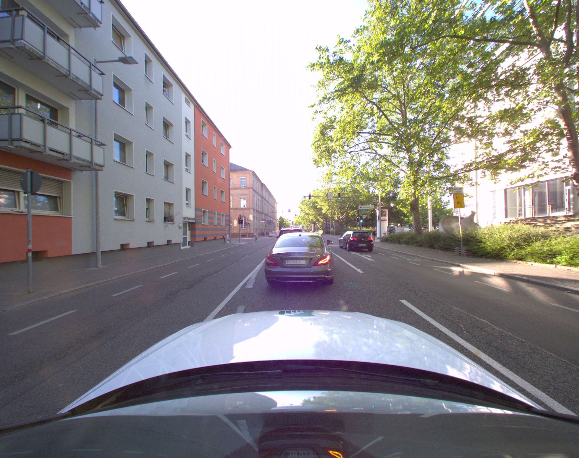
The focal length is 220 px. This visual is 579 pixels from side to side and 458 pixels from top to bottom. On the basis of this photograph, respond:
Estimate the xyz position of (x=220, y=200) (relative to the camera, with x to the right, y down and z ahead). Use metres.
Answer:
(-8.24, -2.98, 24.36)

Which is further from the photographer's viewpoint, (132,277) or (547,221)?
(547,221)

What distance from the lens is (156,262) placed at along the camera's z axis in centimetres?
1085

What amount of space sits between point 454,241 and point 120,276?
15733mm

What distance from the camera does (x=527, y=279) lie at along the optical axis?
6.36m

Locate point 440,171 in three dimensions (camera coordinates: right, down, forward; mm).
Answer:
(12602, -4766, 18550)

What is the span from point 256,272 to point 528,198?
1106 inches

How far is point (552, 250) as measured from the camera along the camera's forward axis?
7.49 meters

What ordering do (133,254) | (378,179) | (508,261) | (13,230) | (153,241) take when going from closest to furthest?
(13,230) < (508,261) < (133,254) < (153,241) < (378,179)

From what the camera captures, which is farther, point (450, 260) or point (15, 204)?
point (450, 260)

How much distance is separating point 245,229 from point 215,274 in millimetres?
37490

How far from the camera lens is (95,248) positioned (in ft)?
30.0

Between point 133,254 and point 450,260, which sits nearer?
point 450,260

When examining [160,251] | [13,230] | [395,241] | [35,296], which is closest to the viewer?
[35,296]

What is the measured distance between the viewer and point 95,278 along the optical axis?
7.31m

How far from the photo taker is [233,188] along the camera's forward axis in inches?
1756

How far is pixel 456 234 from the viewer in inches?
466

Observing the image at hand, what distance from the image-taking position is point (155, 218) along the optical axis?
1312cm

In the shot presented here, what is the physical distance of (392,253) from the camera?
13.9m

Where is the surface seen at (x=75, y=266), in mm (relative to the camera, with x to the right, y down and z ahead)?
(-8579, 1523, 8523)

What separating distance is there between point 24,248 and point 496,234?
59.4 ft

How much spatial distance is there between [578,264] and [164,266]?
15.4m

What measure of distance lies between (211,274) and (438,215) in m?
55.4
